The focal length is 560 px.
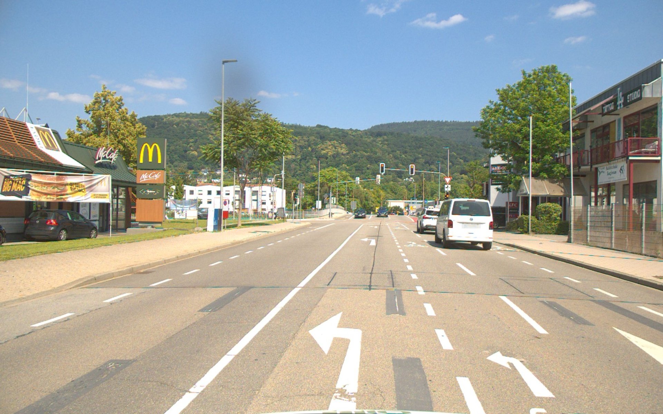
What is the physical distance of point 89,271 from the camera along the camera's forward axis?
12627 mm

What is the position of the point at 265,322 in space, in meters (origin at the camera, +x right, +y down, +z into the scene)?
(-0.95, 1.50, 7.38)

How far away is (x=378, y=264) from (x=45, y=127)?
25.2 meters

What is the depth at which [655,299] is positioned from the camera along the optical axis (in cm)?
1025

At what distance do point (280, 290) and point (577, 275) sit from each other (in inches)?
310

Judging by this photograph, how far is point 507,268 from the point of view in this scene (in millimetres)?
14997

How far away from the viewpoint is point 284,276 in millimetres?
12373

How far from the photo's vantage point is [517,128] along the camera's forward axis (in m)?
37.3

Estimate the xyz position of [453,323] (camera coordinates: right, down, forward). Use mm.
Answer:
(1571, 1542, 7518)

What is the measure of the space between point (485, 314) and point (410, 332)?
1.90 metres

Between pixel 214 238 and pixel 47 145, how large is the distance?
10.3m

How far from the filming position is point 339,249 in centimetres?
2050

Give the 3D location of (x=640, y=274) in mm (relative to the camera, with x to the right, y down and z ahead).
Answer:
(7318, 1623, 13456)

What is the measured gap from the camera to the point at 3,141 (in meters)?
24.3

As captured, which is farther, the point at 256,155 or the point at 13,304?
the point at 256,155

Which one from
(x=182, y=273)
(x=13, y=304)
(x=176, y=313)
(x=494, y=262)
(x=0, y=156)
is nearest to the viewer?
(x=176, y=313)

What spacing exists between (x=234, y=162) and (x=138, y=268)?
2657cm

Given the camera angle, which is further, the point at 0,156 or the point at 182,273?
the point at 0,156

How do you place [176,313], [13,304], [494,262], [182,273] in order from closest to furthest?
1. [176,313]
2. [13,304]
3. [182,273]
4. [494,262]

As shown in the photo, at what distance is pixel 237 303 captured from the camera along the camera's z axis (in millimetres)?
9007

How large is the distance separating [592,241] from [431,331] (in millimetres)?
19502

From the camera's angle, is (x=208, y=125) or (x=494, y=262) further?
(x=208, y=125)

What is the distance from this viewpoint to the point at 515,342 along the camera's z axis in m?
6.49
